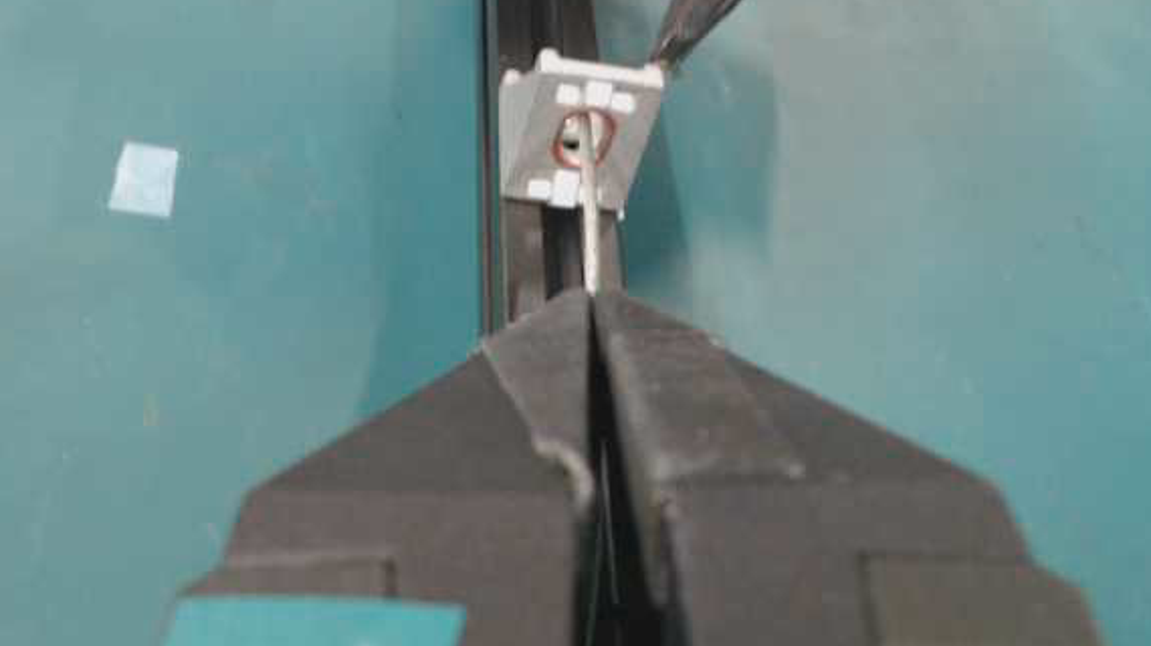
Which of these is closer to the viewer: the small pale square sticker @ (x=144, y=180) or the silver-white block @ (x=584, y=140)?
Looks like the silver-white block.
Let's figure out how wide the small pale square sticker @ (x=144, y=180) is.
My estimate is 0.01 metres.
How far apart are the silver-white block @ (x=584, y=140) and the small pale square sticker @ (x=144, y=180) in real space, point to point?
Just about 0.09 metres.
